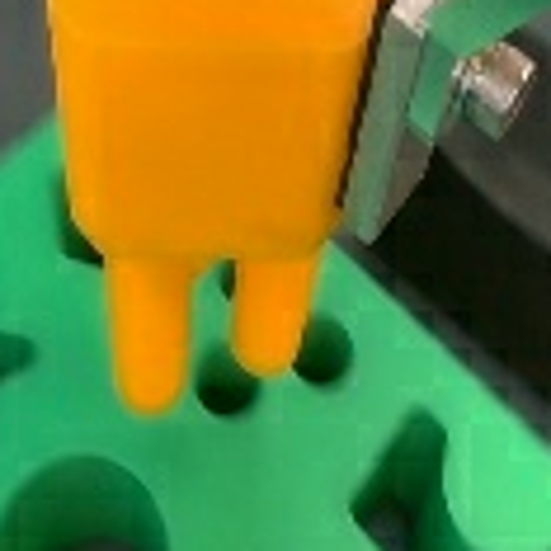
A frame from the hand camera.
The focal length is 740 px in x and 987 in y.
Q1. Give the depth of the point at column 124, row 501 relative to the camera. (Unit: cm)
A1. 23.4 cm

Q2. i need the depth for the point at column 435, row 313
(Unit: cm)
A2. 31.5 cm

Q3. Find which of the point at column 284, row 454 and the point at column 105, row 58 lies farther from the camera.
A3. the point at column 284, row 454

